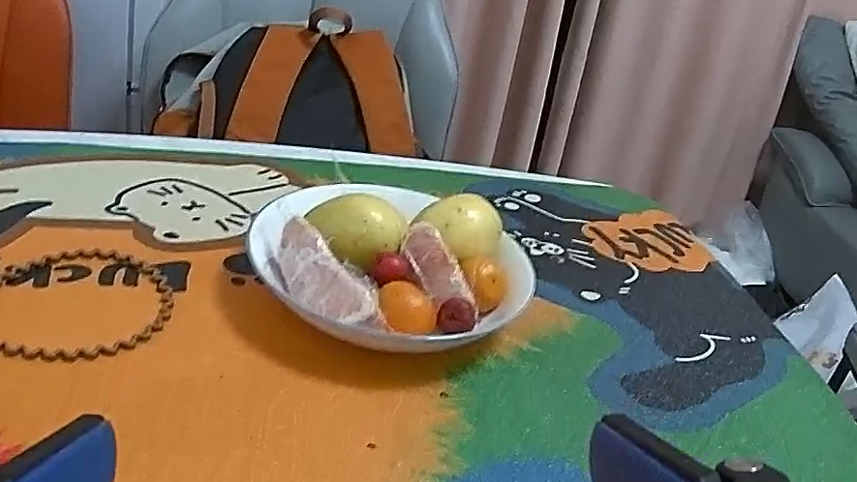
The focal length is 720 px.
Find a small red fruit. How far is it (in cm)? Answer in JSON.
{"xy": [457, 314], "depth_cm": 46.1}
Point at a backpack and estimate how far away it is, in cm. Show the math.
Pixel: (268, 82)
Edge pixels: (169, 63), (405, 84)
Span in the image = √((405 - 169)² + (84 - 63)²) = 237 px
Physical span ≈ 34.1 cm
Distance from the camera = focal length · physical span / span in the image = 720 · 34.1 / 237 = 103.6 cm
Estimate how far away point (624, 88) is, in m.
1.875
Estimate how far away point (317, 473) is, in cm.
37.5
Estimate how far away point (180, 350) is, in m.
0.444
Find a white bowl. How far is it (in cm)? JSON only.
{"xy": [268, 222], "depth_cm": 53.0}
